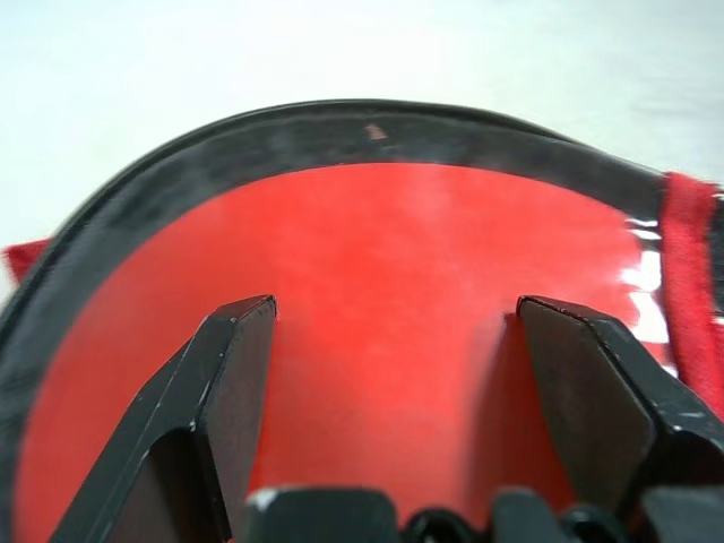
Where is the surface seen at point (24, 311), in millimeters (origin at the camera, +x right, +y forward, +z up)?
(-84, 109, -9)

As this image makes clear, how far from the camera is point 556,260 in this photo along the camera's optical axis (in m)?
0.115

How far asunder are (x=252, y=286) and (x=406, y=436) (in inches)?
2.10

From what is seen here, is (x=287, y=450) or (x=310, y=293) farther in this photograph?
(x=310, y=293)

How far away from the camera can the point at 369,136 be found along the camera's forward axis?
147 millimetres

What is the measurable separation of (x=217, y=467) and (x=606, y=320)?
2.63 inches

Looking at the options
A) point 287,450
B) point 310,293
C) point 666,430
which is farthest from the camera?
point 310,293

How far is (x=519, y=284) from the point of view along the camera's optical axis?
11.3 centimetres

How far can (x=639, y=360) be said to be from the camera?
2.67 inches

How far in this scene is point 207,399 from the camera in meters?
0.062

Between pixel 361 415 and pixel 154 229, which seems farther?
pixel 154 229

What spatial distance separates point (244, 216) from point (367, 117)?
0.179 ft

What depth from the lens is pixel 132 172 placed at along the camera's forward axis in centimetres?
13.8

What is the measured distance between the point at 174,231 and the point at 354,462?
0.081 m

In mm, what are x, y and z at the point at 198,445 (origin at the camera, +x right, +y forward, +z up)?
(-22, 60, -23)

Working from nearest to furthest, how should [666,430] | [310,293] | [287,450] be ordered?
[666,430], [287,450], [310,293]

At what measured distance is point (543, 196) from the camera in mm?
132

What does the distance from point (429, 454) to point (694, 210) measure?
0.334 feet

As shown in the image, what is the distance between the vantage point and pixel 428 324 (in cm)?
11.0

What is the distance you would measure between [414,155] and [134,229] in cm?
8.8

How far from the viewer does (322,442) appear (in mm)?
93

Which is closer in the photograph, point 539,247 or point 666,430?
point 666,430

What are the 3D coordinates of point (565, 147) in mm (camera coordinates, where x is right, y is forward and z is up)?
(65, 142, 41)
